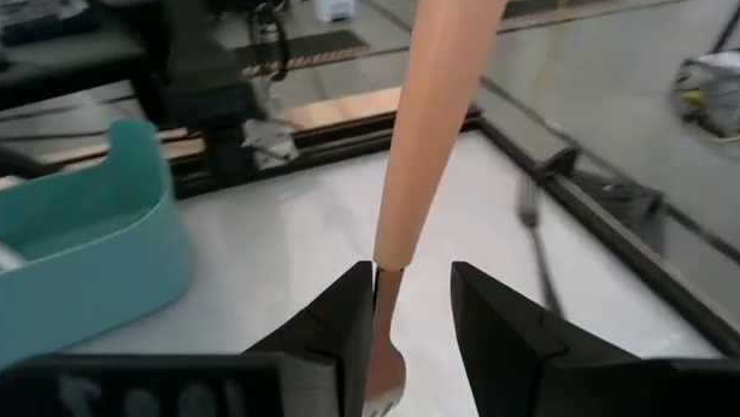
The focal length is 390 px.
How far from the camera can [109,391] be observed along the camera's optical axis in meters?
0.034

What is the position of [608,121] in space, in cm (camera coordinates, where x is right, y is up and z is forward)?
(140.1, 51.4, 226.2)

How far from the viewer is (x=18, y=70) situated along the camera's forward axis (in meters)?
0.646

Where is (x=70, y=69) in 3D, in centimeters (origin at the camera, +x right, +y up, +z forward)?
(-51.7, 24.0, 67.6)

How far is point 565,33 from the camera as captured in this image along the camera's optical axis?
10.832 feet

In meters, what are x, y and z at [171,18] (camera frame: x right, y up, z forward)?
(-0.206, 0.197, 0.407)

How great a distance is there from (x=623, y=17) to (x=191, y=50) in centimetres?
418.7

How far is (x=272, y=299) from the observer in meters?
0.388

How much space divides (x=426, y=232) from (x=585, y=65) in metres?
2.992

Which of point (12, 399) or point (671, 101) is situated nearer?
point (12, 399)

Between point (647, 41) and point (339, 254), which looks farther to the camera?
point (647, 41)

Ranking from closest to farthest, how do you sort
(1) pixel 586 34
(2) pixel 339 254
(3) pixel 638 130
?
(2) pixel 339 254 < (3) pixel 638 130 < (1) pixel 586 34

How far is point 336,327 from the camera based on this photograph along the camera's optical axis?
6.9cm

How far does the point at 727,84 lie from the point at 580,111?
903 millimetres

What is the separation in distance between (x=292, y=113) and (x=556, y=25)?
141.69 inches

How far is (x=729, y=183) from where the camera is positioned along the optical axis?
1.841 metres

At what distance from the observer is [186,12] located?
410mm

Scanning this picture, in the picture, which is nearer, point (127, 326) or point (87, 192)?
point (127, 326)

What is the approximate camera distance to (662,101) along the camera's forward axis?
243.7cm

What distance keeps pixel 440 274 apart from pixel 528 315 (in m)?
0.345

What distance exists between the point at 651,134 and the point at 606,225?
2.200 meters

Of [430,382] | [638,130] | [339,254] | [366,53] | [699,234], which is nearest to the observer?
[430,382]

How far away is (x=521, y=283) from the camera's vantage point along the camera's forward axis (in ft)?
1.312
